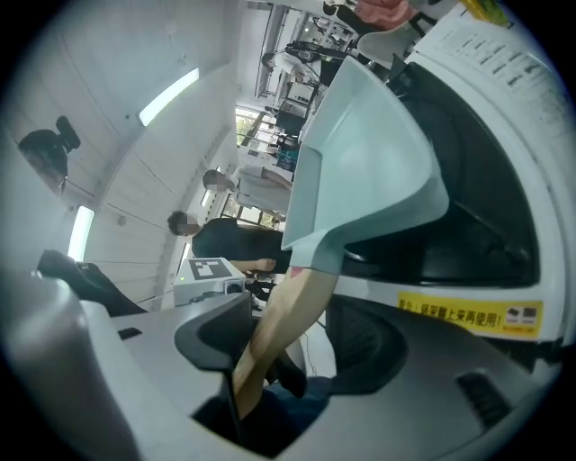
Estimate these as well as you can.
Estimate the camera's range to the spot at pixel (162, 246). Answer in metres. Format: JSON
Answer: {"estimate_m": 2.201}
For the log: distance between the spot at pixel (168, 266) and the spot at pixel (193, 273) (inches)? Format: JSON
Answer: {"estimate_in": 133.0}
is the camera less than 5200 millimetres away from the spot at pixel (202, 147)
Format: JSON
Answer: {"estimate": true}
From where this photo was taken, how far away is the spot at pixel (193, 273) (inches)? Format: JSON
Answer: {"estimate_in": 6.2}
